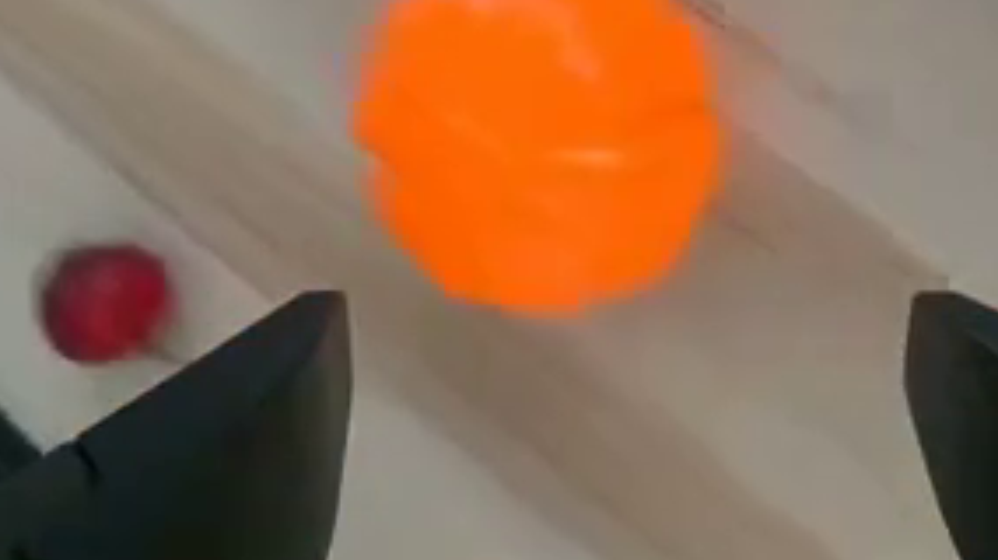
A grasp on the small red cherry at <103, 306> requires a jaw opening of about 2 centimeters.
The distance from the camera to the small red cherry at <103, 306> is 20 centimeters.
